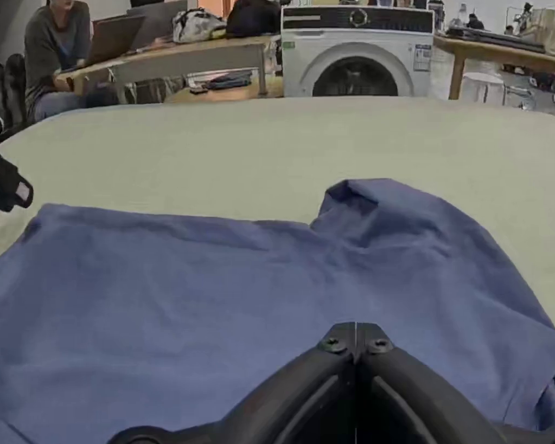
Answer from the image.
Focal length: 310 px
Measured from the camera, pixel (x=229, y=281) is 28.4 cm away.
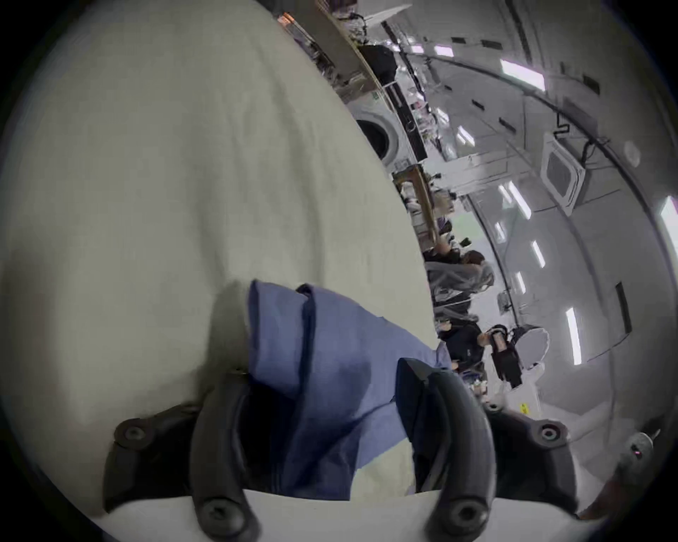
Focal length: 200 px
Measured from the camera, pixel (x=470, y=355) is 145.2 cm away.
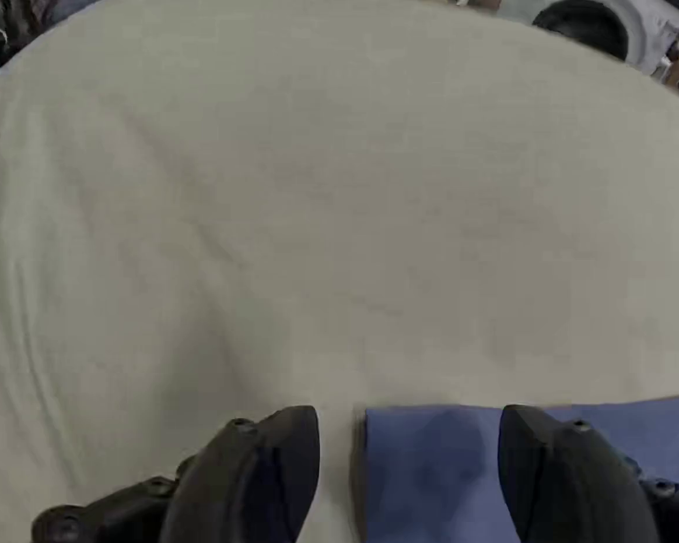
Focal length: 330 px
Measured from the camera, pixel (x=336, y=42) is 30.6 cm away.
